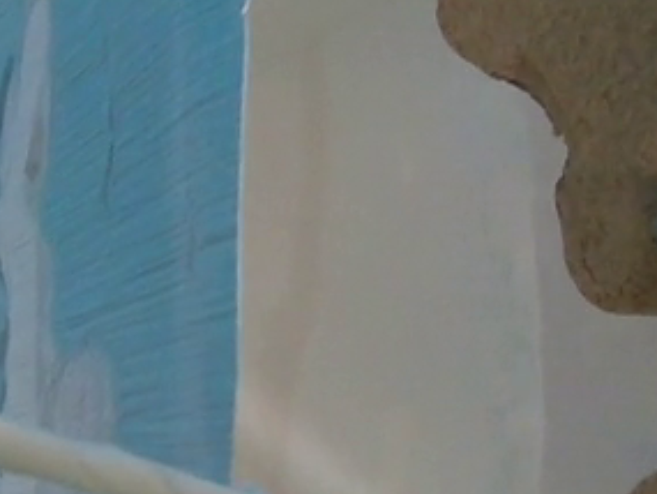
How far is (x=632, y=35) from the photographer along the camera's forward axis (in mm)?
113

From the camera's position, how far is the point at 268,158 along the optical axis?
27.7 cm

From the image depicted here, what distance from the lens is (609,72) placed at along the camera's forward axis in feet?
0.38

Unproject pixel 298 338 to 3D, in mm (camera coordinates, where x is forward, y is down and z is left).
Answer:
(255, 26, 9)

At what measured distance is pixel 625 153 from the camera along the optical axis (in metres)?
0.11

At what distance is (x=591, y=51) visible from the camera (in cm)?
11.7

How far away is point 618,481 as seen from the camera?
0.18 meters

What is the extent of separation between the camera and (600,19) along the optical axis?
0.12 meters

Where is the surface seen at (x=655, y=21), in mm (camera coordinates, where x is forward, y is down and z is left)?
(110, -24, -36)

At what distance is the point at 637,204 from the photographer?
114mm

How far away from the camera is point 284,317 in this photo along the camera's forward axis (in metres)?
0.26
